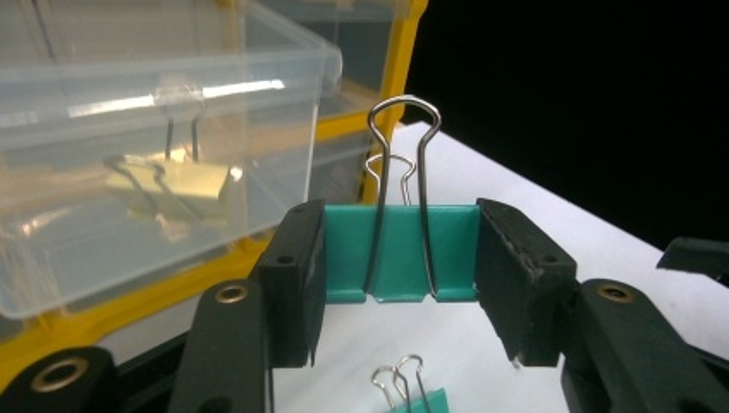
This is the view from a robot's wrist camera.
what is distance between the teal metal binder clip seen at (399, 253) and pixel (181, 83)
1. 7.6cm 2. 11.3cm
1. 7.6cm

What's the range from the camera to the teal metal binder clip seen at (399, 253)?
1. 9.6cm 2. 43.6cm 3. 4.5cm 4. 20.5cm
1. 9.6cm

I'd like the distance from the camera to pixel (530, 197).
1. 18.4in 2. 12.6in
1. 18.4in

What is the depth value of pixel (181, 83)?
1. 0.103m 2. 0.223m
1. 0.103m

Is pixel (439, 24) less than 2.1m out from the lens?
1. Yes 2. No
1. Yes

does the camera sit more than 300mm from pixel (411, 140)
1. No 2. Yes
2. Yes

